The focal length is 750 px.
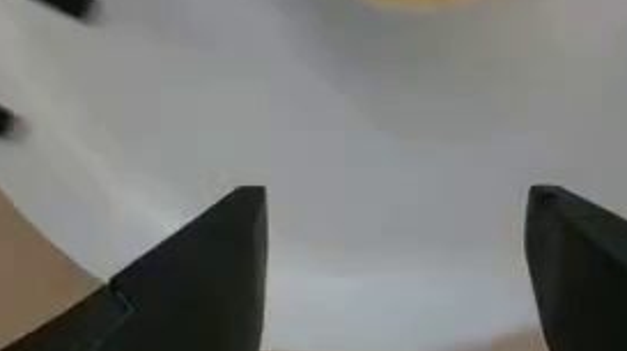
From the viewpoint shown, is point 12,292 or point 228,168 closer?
point 228,168

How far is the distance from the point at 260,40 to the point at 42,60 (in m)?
0.057

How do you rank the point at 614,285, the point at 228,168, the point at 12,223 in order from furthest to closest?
the point at 12,223 → the point at 228,168 → the point at 614,285

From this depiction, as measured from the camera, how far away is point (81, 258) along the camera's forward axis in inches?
6.83

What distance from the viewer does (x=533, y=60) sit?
148mm

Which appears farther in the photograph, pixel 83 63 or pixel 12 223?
pixel 12 223

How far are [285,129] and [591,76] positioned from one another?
6.6 cm

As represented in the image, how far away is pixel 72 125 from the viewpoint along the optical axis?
0.183m

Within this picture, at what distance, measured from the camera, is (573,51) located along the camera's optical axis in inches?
5.71

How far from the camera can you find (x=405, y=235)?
16.4cm

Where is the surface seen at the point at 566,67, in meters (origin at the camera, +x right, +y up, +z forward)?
(0.051, 0.022, 0.146)

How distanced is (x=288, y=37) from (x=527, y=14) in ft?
0.169

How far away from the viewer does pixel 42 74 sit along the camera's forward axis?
0.183 metres

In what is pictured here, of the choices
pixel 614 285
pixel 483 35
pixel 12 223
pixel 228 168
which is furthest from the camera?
pixel 12 223

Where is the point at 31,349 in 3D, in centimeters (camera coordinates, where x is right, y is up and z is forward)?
(-2.3, -1.4, 6.4)

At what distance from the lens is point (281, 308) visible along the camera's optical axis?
16.8 cm

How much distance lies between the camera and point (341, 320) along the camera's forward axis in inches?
6.42

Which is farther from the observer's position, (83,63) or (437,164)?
(83,63)

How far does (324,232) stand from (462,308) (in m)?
0.035

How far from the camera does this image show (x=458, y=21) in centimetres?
15.1

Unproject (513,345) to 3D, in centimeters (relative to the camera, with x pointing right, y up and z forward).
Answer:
(4.5, -3.8, 17.0)

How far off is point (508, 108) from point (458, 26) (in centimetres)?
2.0
